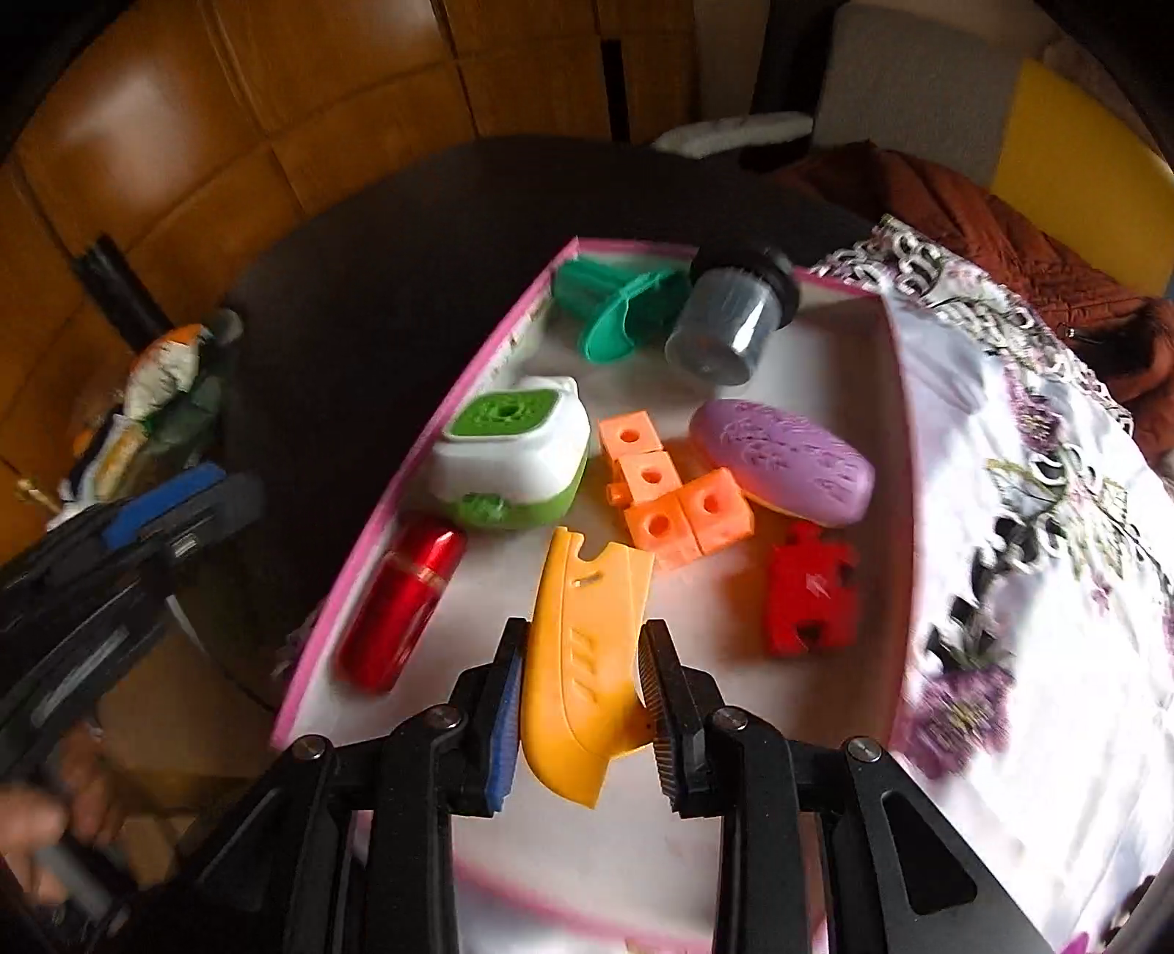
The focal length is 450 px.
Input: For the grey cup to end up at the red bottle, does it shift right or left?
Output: Left.
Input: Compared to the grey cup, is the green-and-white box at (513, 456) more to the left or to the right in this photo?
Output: Left.
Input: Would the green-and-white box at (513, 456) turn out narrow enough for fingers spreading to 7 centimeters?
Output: Yep.
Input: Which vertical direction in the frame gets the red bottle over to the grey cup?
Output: Up.
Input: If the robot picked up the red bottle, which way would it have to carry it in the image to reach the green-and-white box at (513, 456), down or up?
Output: Up.
